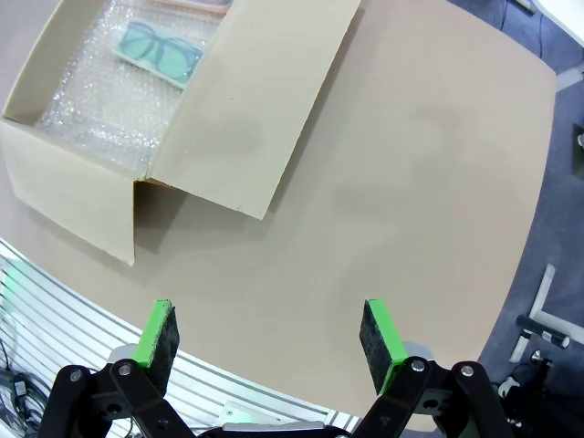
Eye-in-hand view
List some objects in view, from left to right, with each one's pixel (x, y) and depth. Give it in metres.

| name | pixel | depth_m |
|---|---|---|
| bubble wrap | [113, 109] | 0.376 |
| open cardboard box | [230, 140] | 0.313 |

